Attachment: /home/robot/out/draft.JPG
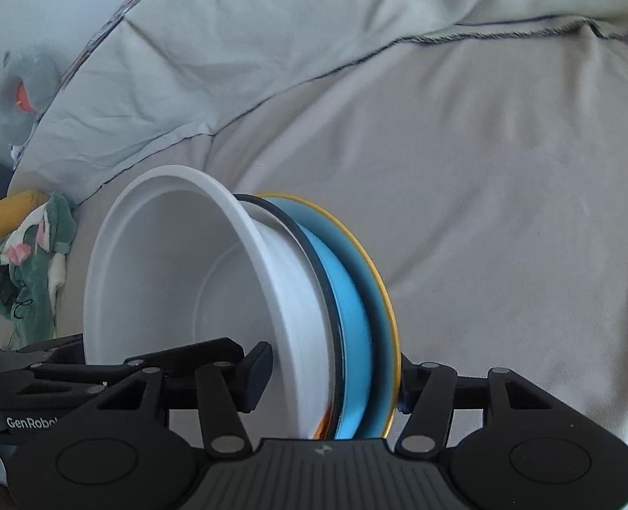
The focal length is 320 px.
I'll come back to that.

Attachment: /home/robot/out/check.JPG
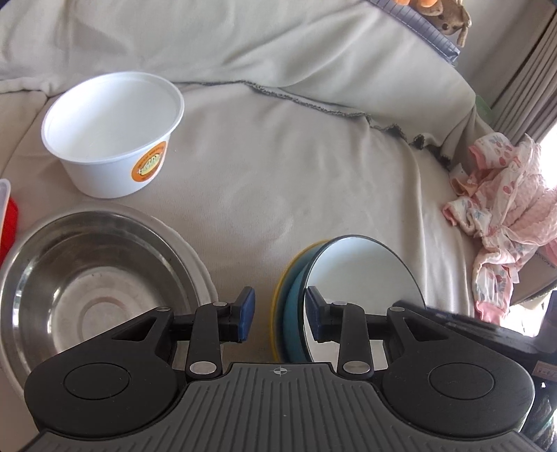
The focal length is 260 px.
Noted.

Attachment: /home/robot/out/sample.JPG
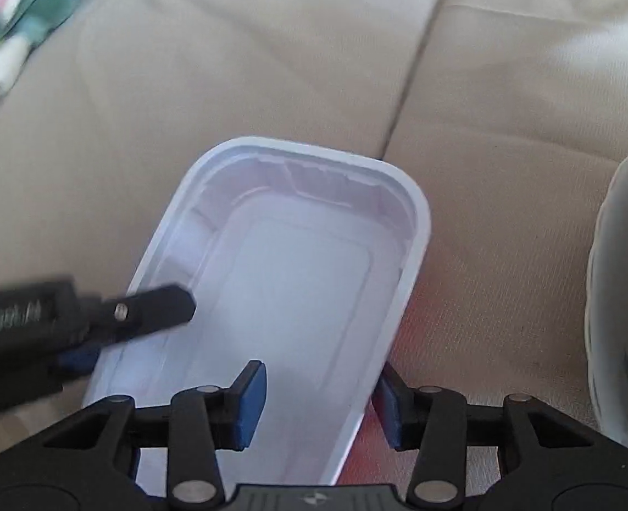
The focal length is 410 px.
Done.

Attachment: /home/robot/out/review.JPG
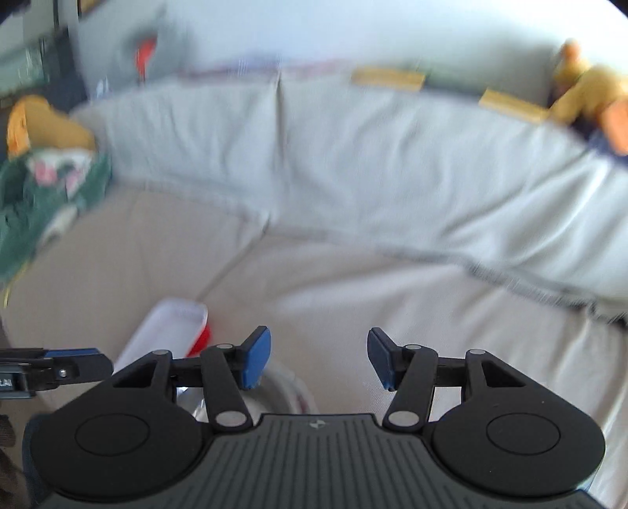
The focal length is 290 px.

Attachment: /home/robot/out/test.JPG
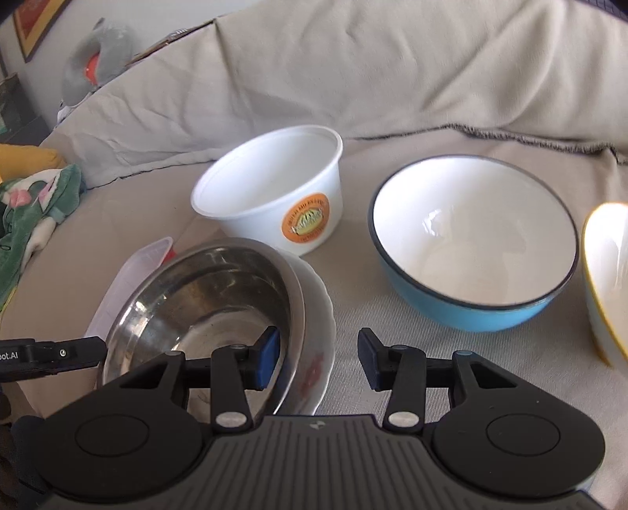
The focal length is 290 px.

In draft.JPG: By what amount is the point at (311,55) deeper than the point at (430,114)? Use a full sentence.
Subtracting the depth of the point at (430,114) from that of the point at (311,55) gives 12.1cm.

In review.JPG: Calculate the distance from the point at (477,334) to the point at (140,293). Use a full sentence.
The point at (477,334) and the point at (140,293) sit about 53.2cm from each other.

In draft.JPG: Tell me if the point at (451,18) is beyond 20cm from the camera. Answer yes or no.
yes

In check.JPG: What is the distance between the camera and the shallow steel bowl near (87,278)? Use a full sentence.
Along the camera's viewing axis, the shallow steel bowl near (87,278) is 17.2cm out.

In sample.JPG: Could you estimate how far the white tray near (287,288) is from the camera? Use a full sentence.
Relative to the camera, the white tray near (287,288) sits at a depth of 16.1cm.

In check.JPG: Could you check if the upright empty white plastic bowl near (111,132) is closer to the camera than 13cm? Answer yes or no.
no

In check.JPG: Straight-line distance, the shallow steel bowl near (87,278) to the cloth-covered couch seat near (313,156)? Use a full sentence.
A string stretched from the shallow steel bowl near (87,278) to the cloth-covered couch seat near (313,156) would measure 33.6cm.

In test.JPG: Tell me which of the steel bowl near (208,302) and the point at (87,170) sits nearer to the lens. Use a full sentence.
Of the steel bowl near (208,302) and the point at (87,170), the shallower in depth is the steel bowl near (208,302).

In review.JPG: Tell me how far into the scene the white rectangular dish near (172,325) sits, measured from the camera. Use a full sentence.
The camera is separated from the white rectangular dish near (172,325) by 39.8cm.

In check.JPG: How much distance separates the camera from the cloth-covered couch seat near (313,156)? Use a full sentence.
The z-distance from the camera to the cloth-covered couch seat near (313,156) is 38.2cm.

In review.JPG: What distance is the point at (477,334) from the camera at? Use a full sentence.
From where the picture was taken, the point at (477,334) is about 35.3cm away.

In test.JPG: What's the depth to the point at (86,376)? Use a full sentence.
The point at (86,376) sits 25.9cm from the camera.

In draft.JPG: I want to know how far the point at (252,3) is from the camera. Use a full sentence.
The camera's distance to the point at (252,3) comes out to 36.1cm.

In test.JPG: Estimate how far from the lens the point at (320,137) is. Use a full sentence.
In camera coordinates, the point at (320,137) has a depth of 27.5cm.

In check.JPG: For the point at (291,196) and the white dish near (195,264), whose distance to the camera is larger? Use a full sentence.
Given the point at (291,196) and the white dish near (195,264), the farther one from the lens is the point at (291,196).

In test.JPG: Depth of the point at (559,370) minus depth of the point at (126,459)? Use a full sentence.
The front-to-back separation from the point at (126,459) back to the point at (559,370) is 11.8cm.

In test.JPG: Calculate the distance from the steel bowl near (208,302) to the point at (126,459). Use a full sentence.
From the steel bowl near (208,302) to the point at (126,459) it is 15.7cm.

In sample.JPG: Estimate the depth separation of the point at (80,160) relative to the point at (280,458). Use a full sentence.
The point at (80,160) sits deeper in the scene than the point at (280,458), by 12.8cm.

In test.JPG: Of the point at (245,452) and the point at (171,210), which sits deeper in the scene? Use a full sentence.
Between the point at (171,210) and the point at (245,452), the one that lies farther from the camera is the point at (171,210).

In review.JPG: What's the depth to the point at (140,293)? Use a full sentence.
Measured from the camera, the point at (140,293) is 43.4cm away.

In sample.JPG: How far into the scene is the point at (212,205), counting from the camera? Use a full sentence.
The estimated depth of the point at (212,205) from the camera is 16.6cm.

